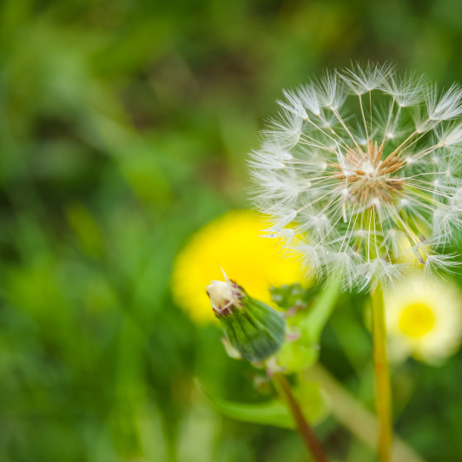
(1) How far away from the viewer does the dandelion bud seen at (247, 320) sit?
1: 171 mm 2: 94 mm 3: 309 mm
Solution: 1
(2) How far away from the viewer does the dandelion seed seen at (368, 174) sit?
1: 171 mm 2: 108 mm
Solution: 1
(3) How far away from the viewer does the yellow dandelion flower seen at (235, 260) sit?
1: 151 mm 2: 272 mm 3: 491 mm
Solution: 2
(4) How far away from the viewer does point (82, 377) sit?
1: 287 mm 2: 527 mm 3: 86 mm 4: 157 mm
Solution: 1
(5) How far away from the viewer does point (387, 240) sit?
1: 323 mm 2: 593 mm 3: 1091 mm 4: 175 mm
Solution: 4
